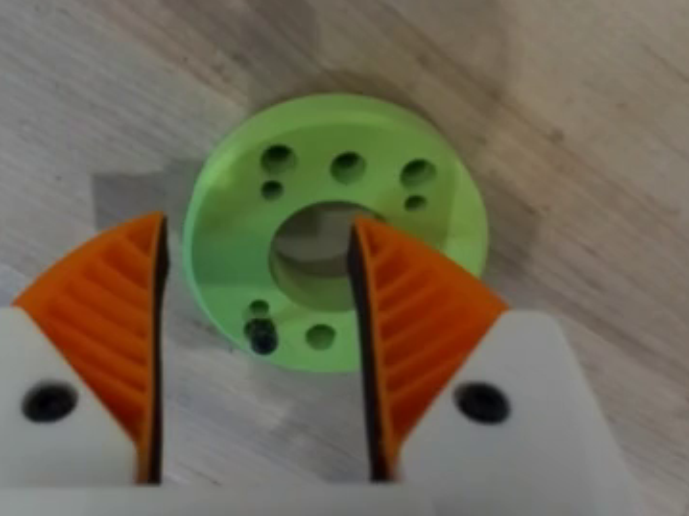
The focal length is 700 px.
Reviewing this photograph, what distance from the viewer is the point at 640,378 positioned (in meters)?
0.263

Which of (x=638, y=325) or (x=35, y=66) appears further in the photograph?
(x=638, y=325)

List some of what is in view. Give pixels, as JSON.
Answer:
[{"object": "green disc", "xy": [340, 229]}]

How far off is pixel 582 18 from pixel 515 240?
2.72 inches

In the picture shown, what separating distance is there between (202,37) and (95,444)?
11.9cm

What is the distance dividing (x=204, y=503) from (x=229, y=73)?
129 millimetres

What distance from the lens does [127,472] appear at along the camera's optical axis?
0.116m

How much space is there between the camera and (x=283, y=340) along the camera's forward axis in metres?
0.225

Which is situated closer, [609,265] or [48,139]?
[48,139]

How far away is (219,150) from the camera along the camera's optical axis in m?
0.202

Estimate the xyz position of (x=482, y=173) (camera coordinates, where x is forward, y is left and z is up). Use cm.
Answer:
(21.9, -4.1, 2.6)

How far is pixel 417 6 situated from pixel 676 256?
0.117m

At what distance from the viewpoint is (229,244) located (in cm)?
20.4

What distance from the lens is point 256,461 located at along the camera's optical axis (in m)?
0.276

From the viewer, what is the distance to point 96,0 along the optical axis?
0.606 ft

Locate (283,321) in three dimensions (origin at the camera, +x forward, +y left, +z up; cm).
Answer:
(22.1, 2.0, -2.0)

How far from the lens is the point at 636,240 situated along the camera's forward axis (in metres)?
0.234

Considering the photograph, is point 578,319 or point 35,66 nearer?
point 35,66
